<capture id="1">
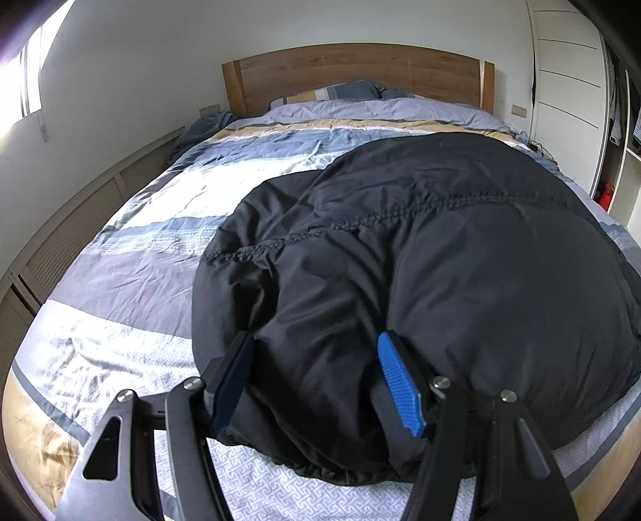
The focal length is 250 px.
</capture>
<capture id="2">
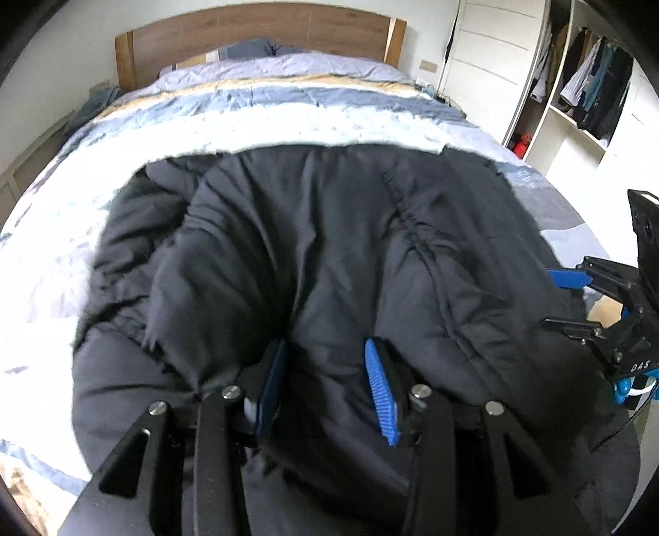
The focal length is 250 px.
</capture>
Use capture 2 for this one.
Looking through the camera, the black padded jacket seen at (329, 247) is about 5.6 inches away.
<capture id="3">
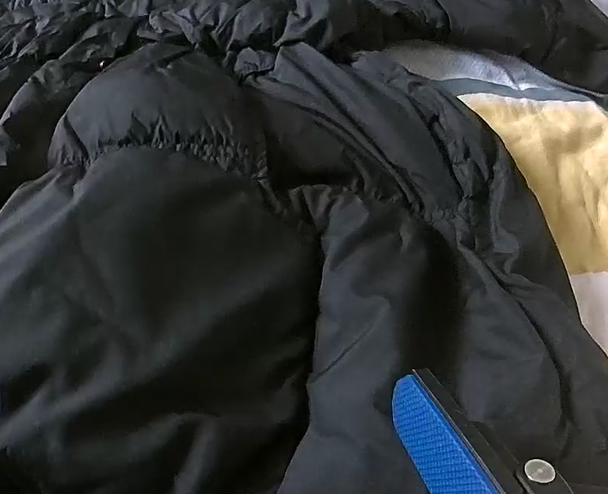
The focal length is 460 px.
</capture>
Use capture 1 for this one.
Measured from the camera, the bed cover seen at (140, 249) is 14.7 inches away.
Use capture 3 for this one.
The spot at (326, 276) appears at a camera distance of 7.7 inches.
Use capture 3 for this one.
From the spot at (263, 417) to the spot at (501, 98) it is 12.4 inches.
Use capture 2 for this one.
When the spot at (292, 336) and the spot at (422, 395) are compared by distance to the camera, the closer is the spot at (422, 395).
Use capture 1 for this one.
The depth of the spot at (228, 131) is 41.3 inches.
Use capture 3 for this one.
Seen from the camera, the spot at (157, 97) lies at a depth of 9.0 inches.
